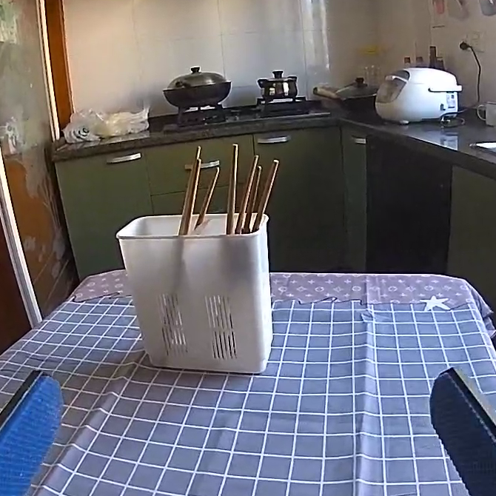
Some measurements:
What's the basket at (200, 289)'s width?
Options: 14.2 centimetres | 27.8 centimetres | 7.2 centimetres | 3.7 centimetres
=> 14.2 centimetres
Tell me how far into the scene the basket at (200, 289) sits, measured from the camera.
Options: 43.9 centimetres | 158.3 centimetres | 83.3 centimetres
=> 43.9 centimetres
